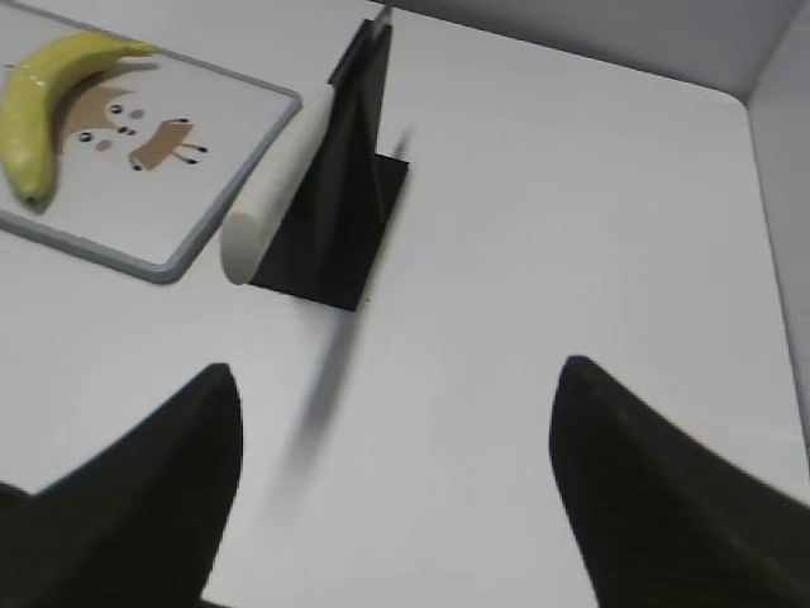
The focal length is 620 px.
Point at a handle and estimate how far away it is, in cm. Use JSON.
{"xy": [260, 208], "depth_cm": 26.2}
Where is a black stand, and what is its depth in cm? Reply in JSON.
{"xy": [319, 259], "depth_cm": 39.2}
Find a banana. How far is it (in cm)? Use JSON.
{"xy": [60, 63], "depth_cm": 47.5}
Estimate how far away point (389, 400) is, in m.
0.376
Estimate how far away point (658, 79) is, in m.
0.636
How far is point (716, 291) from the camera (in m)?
0.467
